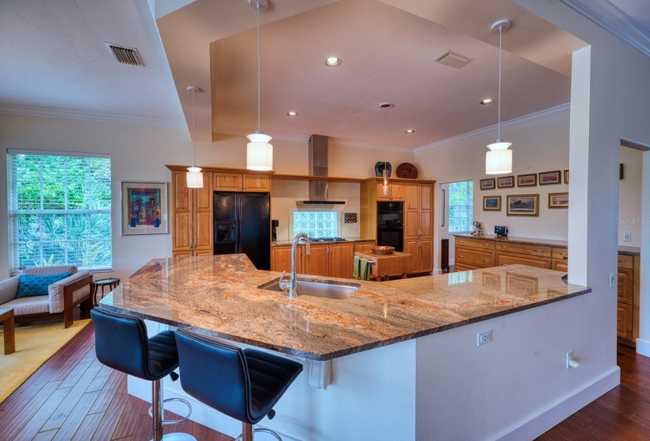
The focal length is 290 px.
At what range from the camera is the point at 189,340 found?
1.17 metres

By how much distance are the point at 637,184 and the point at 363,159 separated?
4131mm

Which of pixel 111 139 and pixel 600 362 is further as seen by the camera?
pixel 111 139

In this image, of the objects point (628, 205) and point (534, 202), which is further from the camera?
point (534, 202)

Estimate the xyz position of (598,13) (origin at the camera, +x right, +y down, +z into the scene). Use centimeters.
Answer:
(192, -146, 202)

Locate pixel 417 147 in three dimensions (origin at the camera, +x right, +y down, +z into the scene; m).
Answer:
(2.11, -1.67, 6.56)

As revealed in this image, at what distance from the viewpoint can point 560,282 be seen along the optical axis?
2.16 m

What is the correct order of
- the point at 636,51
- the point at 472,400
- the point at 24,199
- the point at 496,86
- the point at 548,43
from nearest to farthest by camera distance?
the point at 472,400
the point at 548,43
the point at 636,51
the point at 496,86
the point at 24,199

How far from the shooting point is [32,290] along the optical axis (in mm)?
3702

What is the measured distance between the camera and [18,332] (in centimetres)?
340

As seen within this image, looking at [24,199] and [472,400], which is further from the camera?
[24,199]

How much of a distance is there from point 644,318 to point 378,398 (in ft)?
10.4

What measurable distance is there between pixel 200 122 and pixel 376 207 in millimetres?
3507

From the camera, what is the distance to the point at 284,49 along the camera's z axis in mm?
2516

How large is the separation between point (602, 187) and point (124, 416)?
3.89m

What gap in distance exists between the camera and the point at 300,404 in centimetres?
161

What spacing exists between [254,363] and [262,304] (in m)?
0.30

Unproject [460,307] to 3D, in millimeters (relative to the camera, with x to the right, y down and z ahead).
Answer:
(742, 476, 1578)

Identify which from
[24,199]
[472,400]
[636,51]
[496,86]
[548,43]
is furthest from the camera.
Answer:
[24,199]

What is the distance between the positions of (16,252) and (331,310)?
5090 millimetres

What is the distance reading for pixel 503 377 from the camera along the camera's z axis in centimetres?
165

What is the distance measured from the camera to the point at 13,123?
3.99 meters

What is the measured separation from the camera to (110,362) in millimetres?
1486
